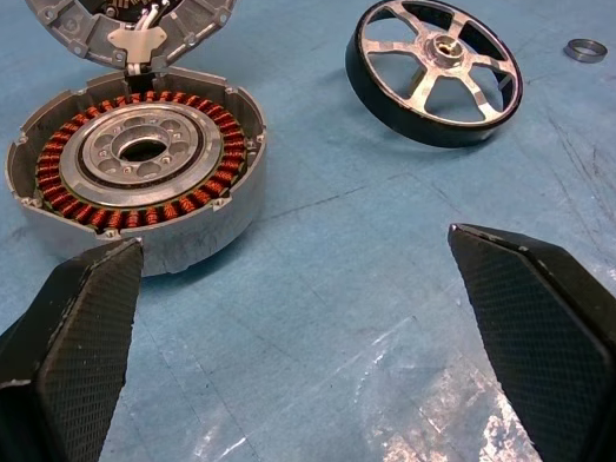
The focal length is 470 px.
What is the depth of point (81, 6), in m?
0.185
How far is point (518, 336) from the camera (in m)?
0.080
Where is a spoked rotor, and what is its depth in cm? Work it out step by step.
Pixel: (436, 71)
Edges: (353, 33), (513, 113)
Apparent size = √((513 − 353)² + (113 − 33)²) = 179 px
Actual size ≈ 8.0 cm
Distance = focal length × actual size ÷ apparent size = 470 × 8.0 ÷ 179 = 21.0 cm
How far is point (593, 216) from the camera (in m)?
0.185
